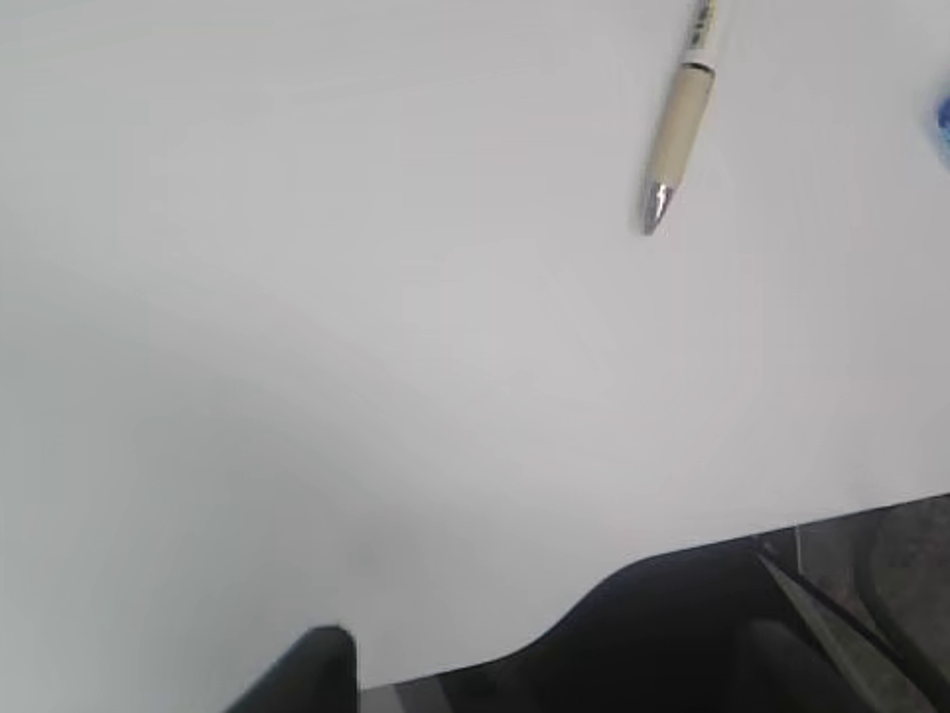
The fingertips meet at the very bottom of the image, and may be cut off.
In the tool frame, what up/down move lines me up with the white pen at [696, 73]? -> Up: 0.071m.
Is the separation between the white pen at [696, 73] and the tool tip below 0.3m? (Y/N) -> Y.
